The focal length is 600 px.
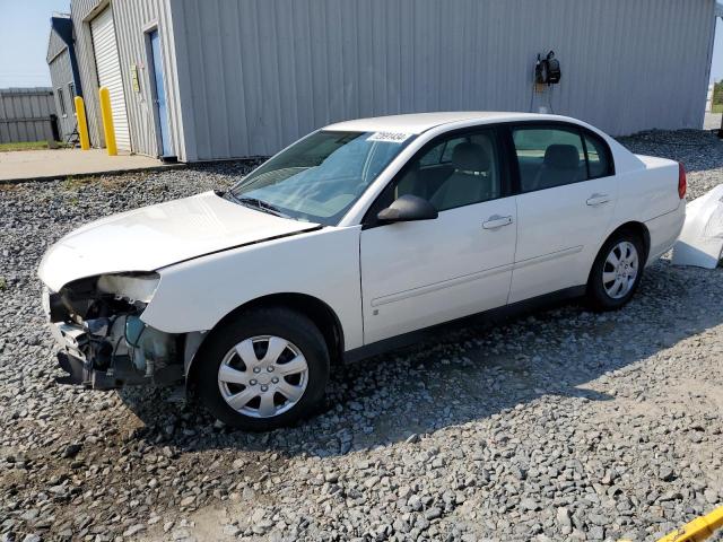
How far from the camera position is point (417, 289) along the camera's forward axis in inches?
140

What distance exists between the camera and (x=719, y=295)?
17.0 feet

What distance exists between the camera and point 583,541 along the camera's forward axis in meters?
2.46

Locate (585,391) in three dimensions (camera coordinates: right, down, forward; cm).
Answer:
(135, 73, 363)

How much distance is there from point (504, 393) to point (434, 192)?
129 cm

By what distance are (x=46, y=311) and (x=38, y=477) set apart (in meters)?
0.91

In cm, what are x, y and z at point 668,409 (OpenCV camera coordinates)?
(173, 78, 340)

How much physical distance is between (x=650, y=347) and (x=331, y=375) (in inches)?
88.4

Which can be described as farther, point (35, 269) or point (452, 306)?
point (35, 269)

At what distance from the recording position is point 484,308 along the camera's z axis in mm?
3957

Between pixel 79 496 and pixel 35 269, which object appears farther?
pixel 35 269

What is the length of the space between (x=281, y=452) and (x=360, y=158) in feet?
6.00

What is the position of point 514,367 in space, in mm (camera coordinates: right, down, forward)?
(1007, 635, 3959)

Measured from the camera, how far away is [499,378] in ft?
12.5

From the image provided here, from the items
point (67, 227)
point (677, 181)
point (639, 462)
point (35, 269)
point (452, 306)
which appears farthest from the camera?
point (67, 227)

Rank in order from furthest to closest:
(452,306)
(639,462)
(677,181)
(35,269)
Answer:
(35,269), (677,181), (452,306), (639,462)

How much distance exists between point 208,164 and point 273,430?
7.76 m

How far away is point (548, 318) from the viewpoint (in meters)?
4.72

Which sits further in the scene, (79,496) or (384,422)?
(384,422)

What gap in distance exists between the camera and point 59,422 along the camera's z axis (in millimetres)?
3416

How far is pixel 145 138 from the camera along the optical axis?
12.3 metres

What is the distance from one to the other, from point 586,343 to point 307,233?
227 cm

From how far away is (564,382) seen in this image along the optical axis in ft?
12.3
